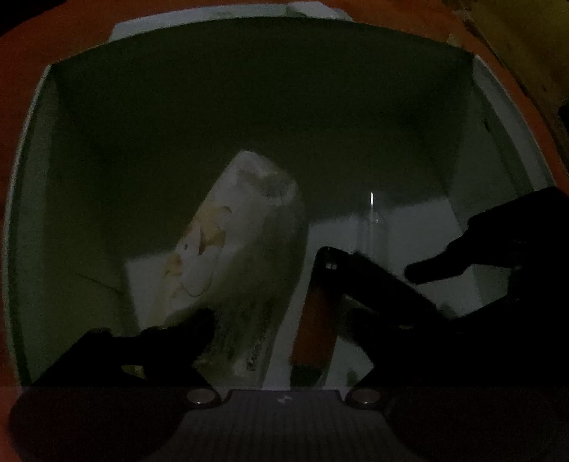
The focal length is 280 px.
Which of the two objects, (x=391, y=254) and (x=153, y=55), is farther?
(x=391, y=254)

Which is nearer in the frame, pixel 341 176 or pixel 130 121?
pixel 130 121

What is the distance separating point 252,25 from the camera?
0.145 metres

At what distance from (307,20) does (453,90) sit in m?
0.184

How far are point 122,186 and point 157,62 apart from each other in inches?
4.71

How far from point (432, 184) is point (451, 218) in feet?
0.144

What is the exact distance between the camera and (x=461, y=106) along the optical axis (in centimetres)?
23.1

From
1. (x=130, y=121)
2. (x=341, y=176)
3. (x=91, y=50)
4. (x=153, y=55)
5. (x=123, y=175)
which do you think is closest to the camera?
(x=91, y=50)

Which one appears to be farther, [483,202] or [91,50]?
[483,202]

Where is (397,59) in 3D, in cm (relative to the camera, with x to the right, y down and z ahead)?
(9.9, -15.3, 19.8)

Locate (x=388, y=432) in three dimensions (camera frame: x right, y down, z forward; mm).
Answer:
(22, 41, 44)

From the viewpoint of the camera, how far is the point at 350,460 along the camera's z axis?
3.8 cm

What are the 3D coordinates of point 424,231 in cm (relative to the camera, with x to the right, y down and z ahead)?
(14.3, -0.1, 26.2)

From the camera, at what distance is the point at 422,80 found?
0.749 feet

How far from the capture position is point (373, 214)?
0.256 meters

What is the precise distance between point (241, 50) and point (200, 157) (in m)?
0.108

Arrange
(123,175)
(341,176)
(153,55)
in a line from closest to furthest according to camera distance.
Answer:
(153,55)
(123,175)
(341,176)

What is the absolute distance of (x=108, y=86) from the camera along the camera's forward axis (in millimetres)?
148

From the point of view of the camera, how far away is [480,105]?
20.7 cm

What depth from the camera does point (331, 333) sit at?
19.9cm

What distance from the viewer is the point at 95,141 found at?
191mm

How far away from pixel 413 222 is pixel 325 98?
149mm

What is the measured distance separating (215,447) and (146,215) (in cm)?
21.2
